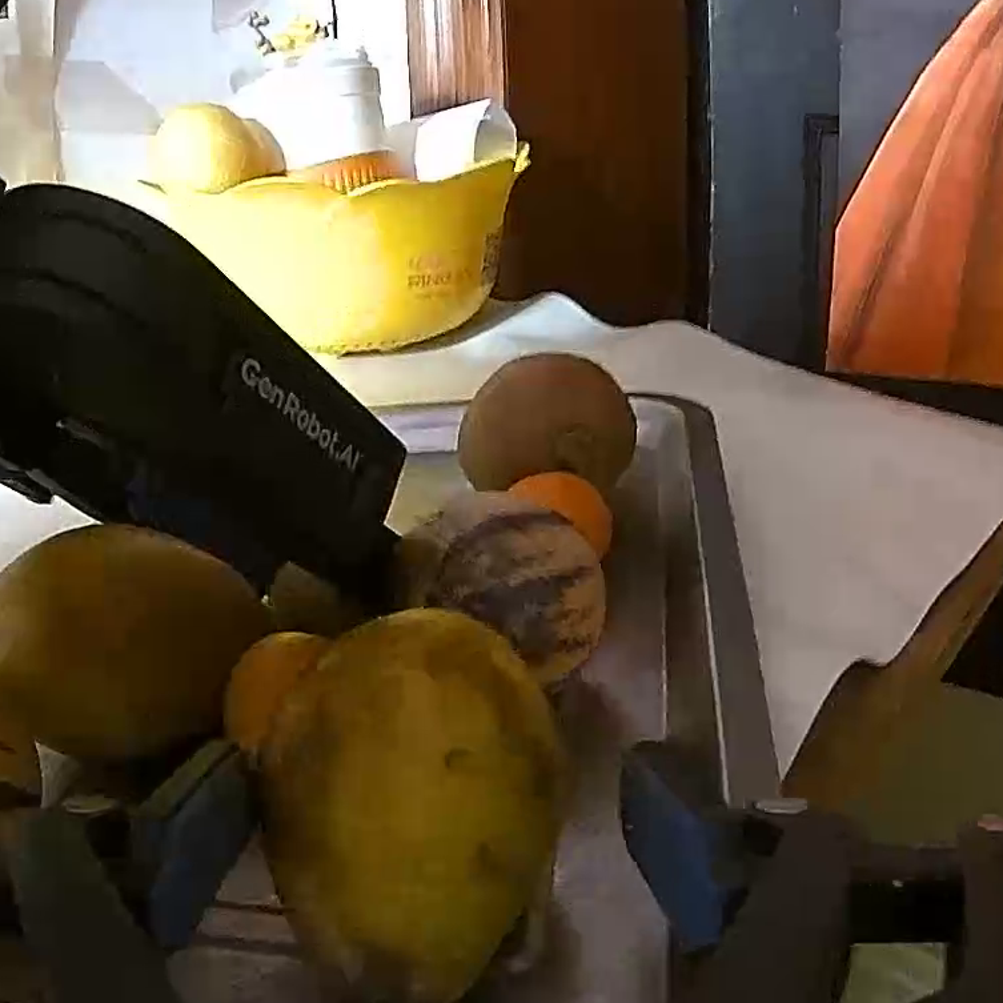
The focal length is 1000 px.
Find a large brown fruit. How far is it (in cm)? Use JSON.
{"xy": [545, 413], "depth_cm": 29.1}
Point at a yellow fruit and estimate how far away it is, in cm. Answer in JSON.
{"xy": [426, 899], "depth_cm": 11.7}
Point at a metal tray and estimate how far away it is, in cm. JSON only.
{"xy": [678, 677], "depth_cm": 22.2}
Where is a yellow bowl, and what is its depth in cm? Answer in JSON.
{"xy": [390, 263], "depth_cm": 47.3}
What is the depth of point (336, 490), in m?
0.16
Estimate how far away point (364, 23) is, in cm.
59.0
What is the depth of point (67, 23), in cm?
49.7
